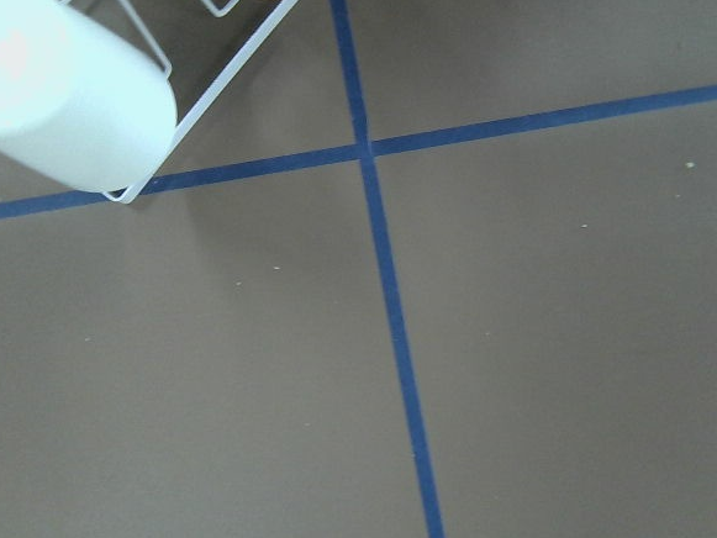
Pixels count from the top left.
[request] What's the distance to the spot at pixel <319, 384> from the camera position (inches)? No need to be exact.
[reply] 14 inches.
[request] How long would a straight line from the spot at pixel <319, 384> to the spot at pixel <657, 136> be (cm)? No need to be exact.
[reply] 26 centimetres.
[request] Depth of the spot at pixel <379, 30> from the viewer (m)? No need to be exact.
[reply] 0.36 metres.
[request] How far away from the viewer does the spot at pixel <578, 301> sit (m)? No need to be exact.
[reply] 0.35 metres.
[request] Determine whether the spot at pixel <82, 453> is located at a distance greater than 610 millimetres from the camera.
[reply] No.
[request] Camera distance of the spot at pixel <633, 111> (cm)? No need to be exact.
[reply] 36 centimetres.
